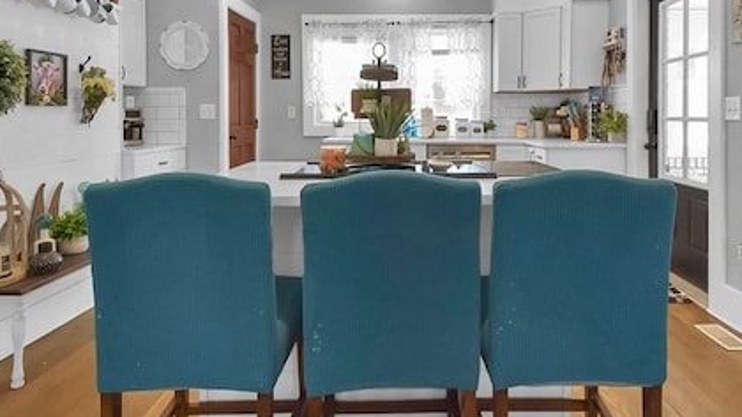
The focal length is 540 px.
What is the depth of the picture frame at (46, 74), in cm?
284.8
